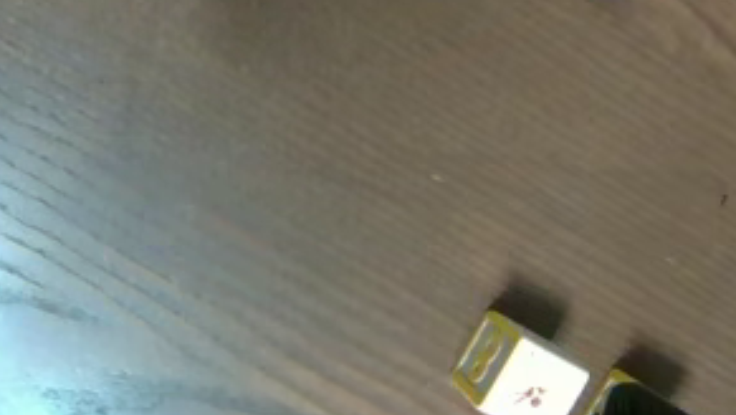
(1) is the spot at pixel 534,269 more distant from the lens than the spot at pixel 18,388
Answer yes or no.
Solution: Yes.
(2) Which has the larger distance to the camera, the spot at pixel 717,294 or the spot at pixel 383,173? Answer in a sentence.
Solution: It's the spot at pixel 717,294.
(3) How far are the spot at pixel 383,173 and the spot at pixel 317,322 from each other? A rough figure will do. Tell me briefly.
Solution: Close to 6 cm.
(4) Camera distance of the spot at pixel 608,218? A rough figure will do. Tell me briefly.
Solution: Looks like 32 cm.
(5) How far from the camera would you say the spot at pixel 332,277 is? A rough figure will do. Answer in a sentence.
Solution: I'd estimate 30 cm.
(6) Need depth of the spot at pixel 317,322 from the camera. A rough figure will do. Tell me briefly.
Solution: Somewhere near 30 cm.
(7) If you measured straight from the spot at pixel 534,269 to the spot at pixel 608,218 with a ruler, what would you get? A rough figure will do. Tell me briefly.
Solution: Looks like 3 cm.
